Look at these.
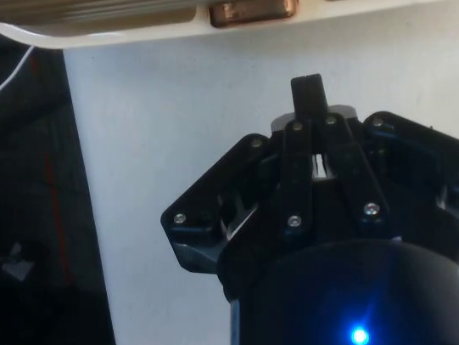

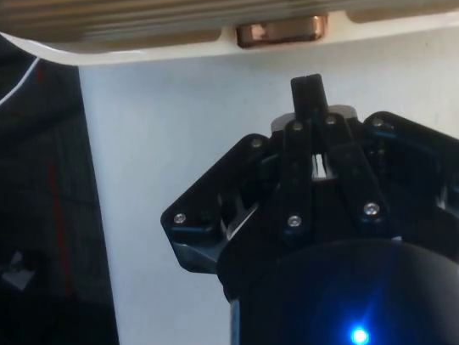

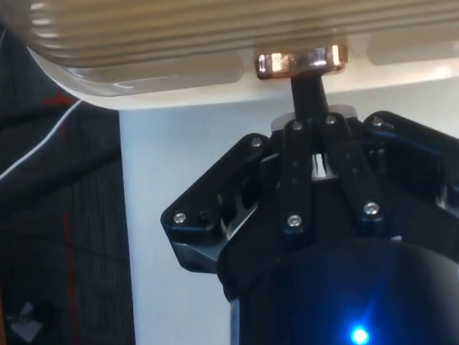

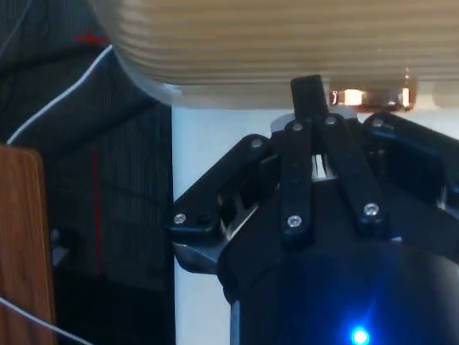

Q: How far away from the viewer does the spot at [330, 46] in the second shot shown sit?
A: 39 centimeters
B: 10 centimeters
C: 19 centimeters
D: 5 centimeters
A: A
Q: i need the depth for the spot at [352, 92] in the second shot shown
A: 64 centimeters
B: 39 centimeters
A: B
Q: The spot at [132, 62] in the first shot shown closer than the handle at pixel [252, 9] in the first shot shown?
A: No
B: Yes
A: A
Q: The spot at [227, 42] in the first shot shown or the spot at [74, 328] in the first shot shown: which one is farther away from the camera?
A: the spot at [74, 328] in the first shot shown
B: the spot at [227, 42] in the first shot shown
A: A
